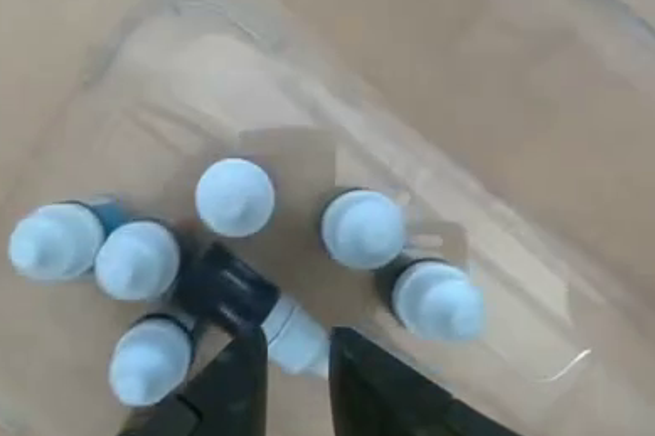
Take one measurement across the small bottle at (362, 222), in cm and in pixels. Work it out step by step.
True size: about 1.7 cm
Endpoints: (362, 189), (362, 270)
Apparent size = 270 - 189 = 81 px
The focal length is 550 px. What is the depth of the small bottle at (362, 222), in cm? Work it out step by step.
Distance = focal length * true size / apparent size = 550 * 1.7 / 81 = 11.5 cm
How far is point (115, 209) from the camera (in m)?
0.15
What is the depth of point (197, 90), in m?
0.15
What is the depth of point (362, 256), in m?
0.12
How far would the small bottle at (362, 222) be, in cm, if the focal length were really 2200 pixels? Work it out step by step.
Distance = focal length * true size / apparent size = 2200 * 1.7 / 81 = 46.2 cm
